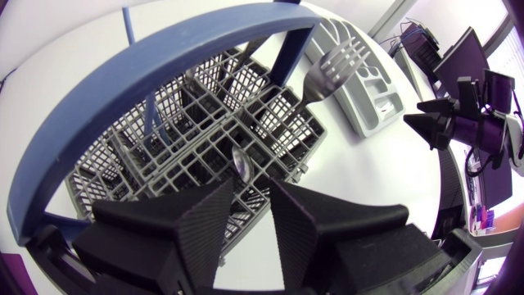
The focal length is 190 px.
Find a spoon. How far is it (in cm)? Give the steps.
Pixel: (240, 164)
Edge pixels: (233, 146), (250, 179)
Span in the image = √((250 − 233)² + (179 − 146)²) = 37 px
Actual span ≈ 2.8 cm
Distance = focal length × actual span / span in the image = 190 × 2.8 / 37 = 14.4 cm
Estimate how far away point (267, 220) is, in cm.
23.9
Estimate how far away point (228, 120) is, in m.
0.149
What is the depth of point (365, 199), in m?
0.295
